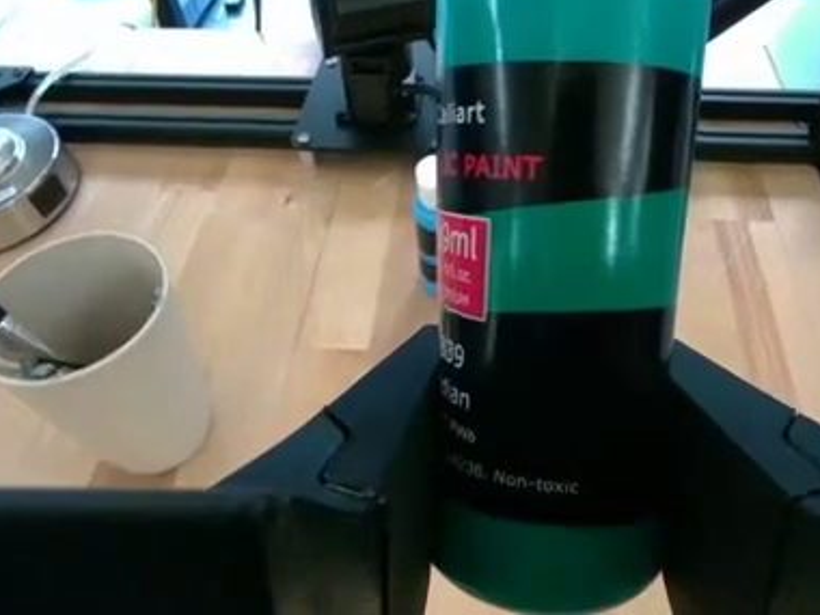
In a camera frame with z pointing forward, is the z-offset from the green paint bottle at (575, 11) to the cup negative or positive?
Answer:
positive
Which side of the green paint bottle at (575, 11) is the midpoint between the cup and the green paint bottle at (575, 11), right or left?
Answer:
left
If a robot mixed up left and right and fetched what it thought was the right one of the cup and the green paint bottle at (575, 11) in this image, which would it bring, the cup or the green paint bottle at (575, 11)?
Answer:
the cup
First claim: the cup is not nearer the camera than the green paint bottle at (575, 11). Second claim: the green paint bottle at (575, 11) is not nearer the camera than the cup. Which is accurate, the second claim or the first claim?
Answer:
the first claim
